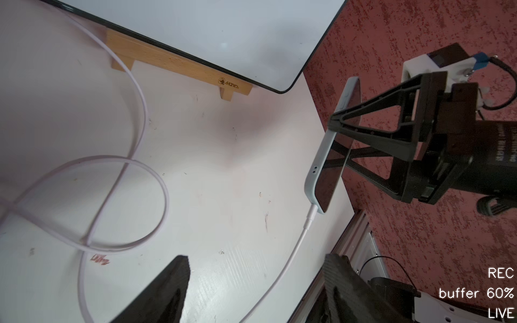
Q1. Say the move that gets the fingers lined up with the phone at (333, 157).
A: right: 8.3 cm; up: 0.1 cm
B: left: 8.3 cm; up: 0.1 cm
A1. A

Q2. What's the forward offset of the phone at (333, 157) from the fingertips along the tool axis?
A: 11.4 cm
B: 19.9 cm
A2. A

